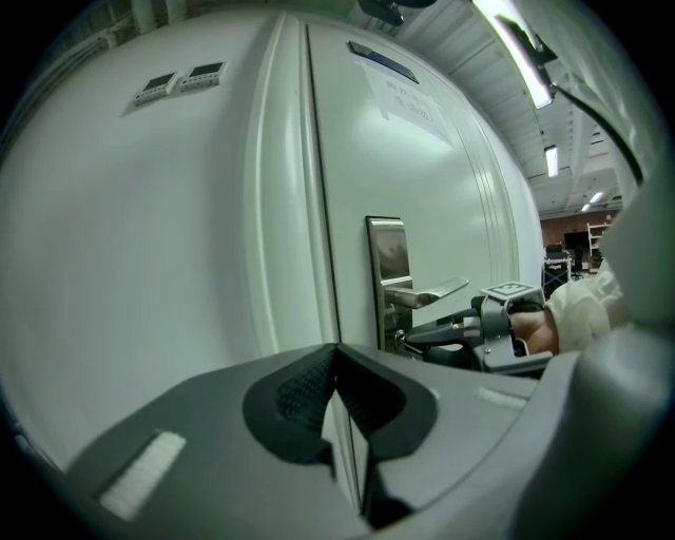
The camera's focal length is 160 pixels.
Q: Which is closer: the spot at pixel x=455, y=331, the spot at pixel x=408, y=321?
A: spot at pixel x=455, y=331
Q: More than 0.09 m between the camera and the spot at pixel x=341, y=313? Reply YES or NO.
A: YES.
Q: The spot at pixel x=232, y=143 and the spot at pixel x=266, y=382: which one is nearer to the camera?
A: spot at pixel x=266, y=382
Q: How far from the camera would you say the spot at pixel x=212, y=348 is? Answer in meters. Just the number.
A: 0.154
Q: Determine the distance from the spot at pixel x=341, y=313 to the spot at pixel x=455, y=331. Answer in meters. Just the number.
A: 0.160
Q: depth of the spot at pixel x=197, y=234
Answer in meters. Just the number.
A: 0.151
